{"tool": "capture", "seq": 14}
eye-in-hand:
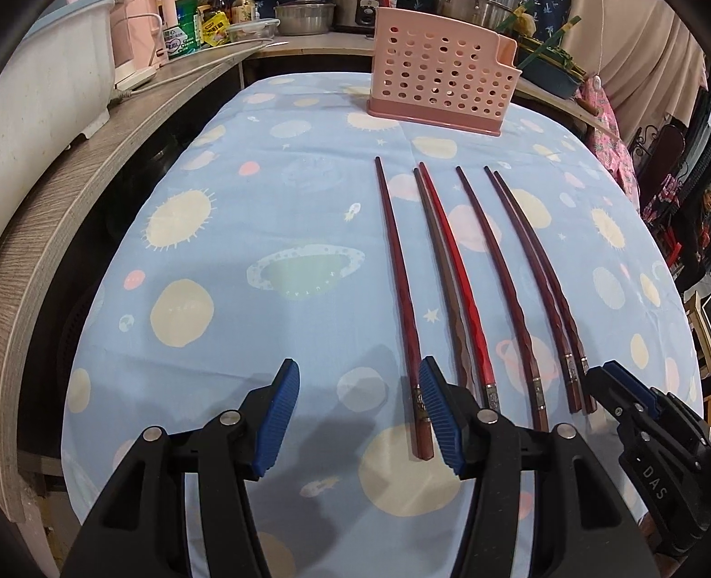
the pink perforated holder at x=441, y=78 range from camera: 24.5 cm
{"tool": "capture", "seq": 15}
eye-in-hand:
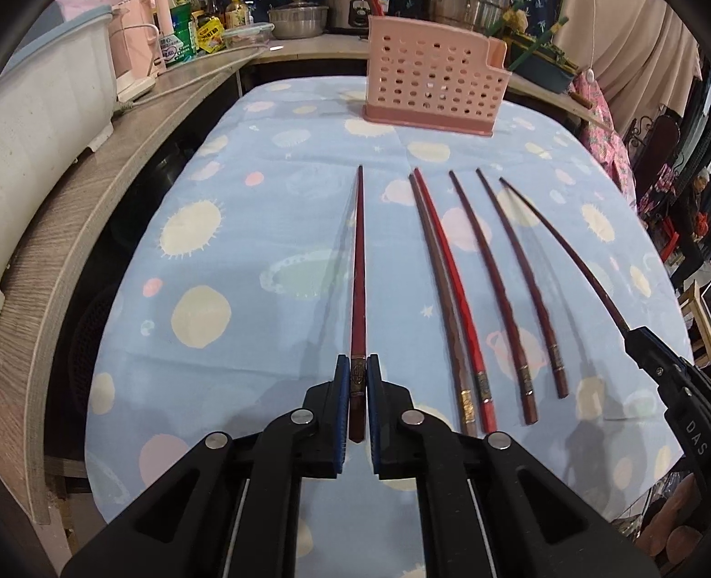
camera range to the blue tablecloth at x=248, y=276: 19.0 cm
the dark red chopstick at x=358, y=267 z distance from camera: 18.8 cm
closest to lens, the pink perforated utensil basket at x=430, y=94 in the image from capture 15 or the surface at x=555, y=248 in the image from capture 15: The surface at x=555, y=248 in the image from capture 15
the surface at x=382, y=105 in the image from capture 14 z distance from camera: 28.6 cm
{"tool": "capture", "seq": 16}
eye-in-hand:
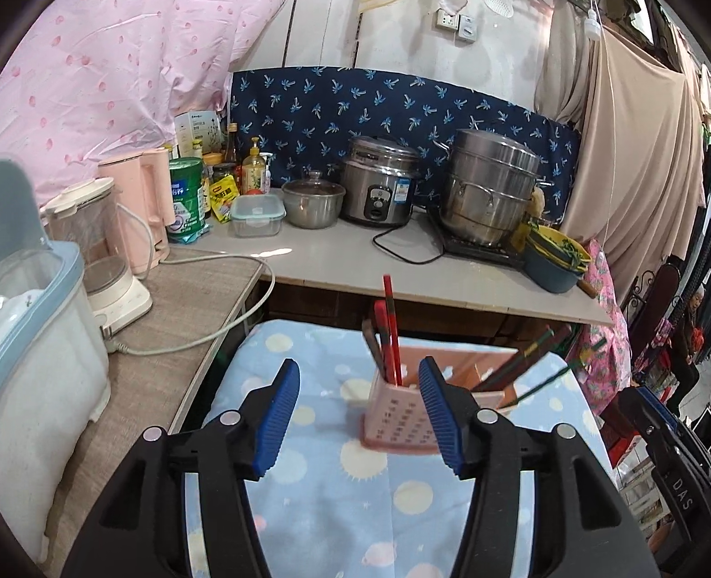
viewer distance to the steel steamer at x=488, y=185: 65.6 cm
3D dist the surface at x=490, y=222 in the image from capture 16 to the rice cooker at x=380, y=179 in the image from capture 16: 33.4 cm
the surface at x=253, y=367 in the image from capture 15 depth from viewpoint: 15.8 cm
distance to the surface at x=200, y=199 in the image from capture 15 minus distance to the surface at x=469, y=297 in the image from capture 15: 4.3 cm
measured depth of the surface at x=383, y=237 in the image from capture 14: 19.0 cm
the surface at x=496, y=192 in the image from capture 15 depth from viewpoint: 25.0 cm
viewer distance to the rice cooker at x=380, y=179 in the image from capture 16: 74.9 cm
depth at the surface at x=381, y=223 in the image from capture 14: 19.7 cm
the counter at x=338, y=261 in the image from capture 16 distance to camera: 65.5 cm
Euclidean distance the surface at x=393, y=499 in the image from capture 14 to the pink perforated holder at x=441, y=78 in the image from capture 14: 38.1 cm
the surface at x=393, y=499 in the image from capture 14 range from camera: 10.8 cm
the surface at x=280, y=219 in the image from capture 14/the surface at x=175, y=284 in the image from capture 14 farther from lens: The surface at x=280, y=219 in the image from capture 14
